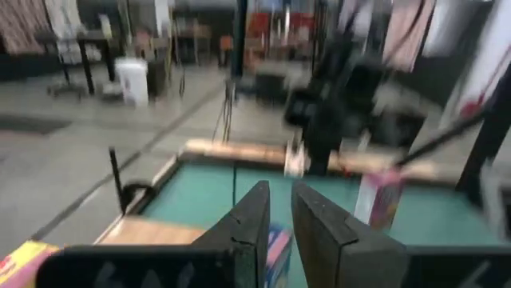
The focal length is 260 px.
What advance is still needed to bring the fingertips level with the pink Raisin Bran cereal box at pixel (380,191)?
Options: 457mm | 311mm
311mm
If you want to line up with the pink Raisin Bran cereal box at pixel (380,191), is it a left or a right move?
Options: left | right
right
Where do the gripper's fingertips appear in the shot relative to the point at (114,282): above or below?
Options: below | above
above
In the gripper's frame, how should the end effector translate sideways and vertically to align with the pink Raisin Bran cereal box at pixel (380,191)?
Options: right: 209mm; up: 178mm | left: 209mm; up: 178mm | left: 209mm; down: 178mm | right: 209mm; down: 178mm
right: 209mm; down: 178mm
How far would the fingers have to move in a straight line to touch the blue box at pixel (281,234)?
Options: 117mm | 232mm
232mm
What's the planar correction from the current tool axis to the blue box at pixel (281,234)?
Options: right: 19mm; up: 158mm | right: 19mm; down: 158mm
right: 19mm; down: 158mm
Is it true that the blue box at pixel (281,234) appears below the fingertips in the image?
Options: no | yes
yes
